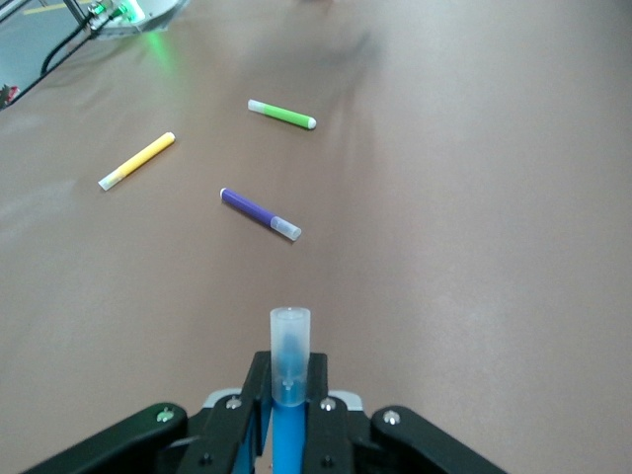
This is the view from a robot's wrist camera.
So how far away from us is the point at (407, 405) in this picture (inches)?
12.2
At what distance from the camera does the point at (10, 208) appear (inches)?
22.8
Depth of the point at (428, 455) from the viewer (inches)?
3.7
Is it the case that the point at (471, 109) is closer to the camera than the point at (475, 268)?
nope
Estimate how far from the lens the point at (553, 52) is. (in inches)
21.3
